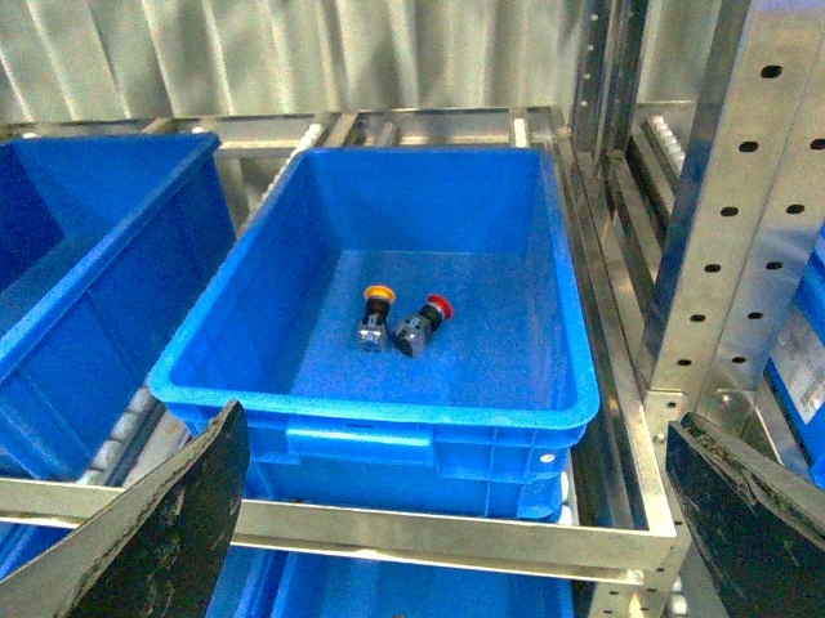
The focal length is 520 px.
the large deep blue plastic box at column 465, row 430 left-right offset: right by 3 cm
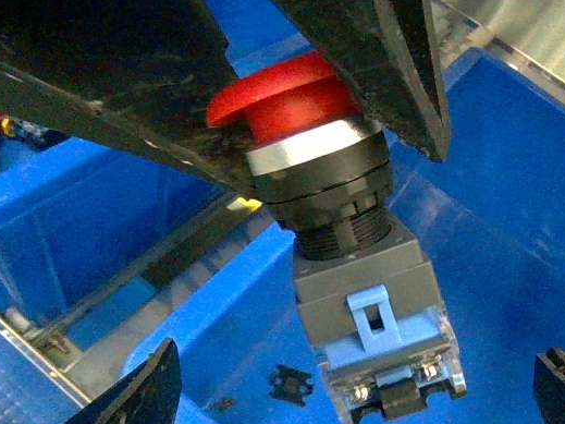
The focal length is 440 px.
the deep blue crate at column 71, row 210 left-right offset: left by 16 cm
